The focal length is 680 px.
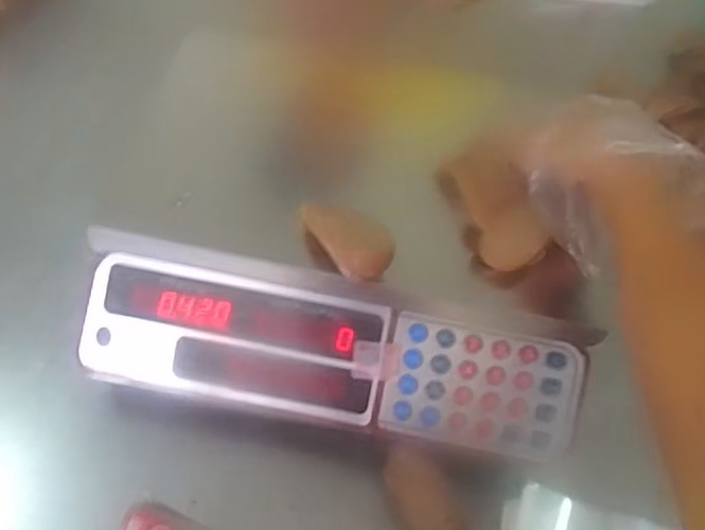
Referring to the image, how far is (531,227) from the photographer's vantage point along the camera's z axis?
0.475 meters

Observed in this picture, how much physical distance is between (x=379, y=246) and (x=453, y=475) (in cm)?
17.7

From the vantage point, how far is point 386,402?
1.578 feet

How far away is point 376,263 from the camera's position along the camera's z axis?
43.7 centimetres

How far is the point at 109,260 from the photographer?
1.543 ft

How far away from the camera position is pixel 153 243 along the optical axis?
46.4cm

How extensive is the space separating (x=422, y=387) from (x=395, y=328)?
0.045 meters

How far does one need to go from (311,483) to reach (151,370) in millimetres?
143

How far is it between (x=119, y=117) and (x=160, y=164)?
121 mm

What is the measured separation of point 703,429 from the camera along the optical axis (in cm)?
32.9

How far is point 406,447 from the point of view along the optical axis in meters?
0.492

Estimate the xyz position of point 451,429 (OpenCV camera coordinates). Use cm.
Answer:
(6.8, 11.4, 48.6)

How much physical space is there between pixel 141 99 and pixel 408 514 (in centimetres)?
93.7

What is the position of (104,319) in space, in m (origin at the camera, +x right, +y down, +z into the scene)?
(-0.174, 0.038, 0.474)

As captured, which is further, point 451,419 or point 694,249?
point 451,419

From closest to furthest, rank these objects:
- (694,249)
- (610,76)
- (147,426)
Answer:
(694,249), (147,426), (610,76)

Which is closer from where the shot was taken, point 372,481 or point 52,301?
point 372,481

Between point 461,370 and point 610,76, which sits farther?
point 610,76

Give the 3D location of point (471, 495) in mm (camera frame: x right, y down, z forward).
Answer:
(83, 162, 497)

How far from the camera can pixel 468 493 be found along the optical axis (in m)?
0.496

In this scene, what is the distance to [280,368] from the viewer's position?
0.480 m

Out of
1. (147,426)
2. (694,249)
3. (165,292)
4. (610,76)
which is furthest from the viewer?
(610,76)

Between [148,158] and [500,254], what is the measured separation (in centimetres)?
93.2
